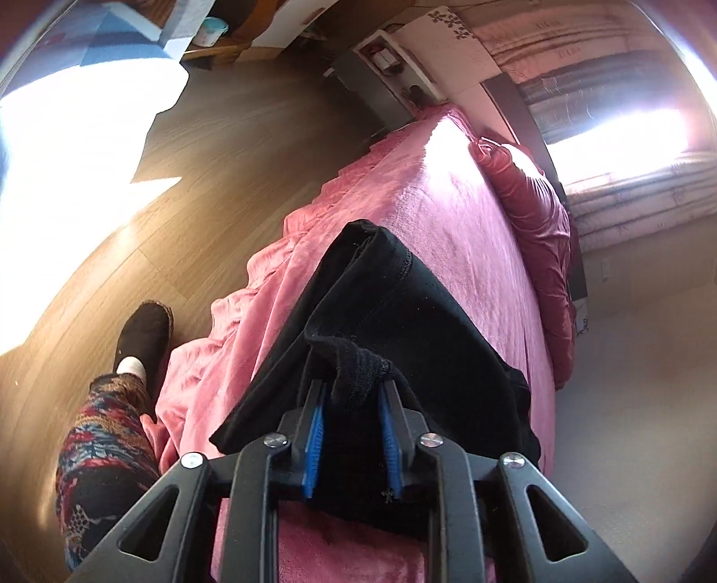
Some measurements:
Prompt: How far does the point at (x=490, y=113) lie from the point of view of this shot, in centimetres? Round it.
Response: 123 cm

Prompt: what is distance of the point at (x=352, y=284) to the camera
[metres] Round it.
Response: 0.17 m

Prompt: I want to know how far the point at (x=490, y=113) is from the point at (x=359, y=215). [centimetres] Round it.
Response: 165 cm

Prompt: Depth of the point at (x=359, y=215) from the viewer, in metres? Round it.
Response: 0.36 m

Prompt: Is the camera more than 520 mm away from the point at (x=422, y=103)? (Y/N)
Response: Y

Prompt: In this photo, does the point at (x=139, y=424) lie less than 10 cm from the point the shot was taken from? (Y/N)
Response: N

